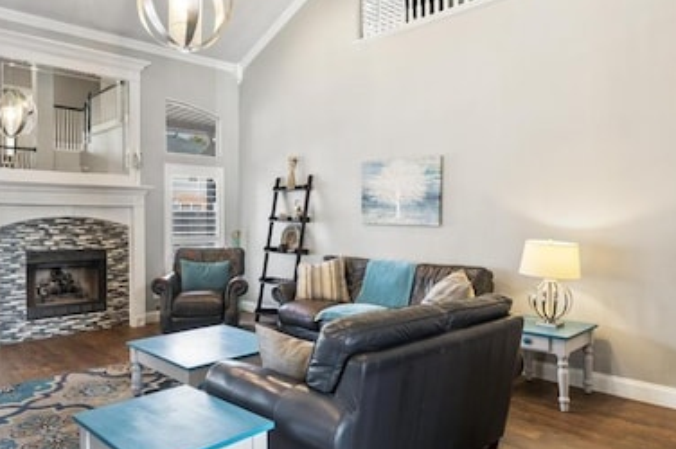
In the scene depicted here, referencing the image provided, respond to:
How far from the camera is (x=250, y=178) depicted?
24.2 ft

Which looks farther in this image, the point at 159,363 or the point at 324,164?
the point at 324,164

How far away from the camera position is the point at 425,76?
17.9 ft

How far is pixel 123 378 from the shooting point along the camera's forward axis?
4.27 meters

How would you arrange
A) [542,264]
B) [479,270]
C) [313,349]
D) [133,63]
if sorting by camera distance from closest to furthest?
1. [313,349]
2. [542,264]
3. [479,270]
4. [133,63]

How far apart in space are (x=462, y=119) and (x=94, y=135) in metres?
4.17

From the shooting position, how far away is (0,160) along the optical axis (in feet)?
16.9

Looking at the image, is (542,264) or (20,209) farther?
(20,209)

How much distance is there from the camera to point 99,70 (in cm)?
598

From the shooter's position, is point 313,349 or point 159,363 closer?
point 313,349

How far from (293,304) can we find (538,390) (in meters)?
2.33

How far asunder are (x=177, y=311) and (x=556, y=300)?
3.59 m

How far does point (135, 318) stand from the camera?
247 inches

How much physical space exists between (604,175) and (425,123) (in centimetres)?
175

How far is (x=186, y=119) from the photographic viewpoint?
693 cm

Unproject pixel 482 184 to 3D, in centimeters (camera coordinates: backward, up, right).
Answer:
(-506, 38, 131)

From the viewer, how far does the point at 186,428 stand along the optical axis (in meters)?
2.04

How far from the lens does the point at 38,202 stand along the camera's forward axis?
5431mm

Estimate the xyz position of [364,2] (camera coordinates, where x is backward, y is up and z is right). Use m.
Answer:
(-6.05, 2.54, 0.27)

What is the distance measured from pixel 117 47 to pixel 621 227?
5.63 meters

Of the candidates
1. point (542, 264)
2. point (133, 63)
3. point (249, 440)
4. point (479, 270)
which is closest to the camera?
point (249, 440)

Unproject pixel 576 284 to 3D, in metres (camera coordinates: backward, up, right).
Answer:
(-4.56, -0.49, 1.92)

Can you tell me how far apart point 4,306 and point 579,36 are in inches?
237
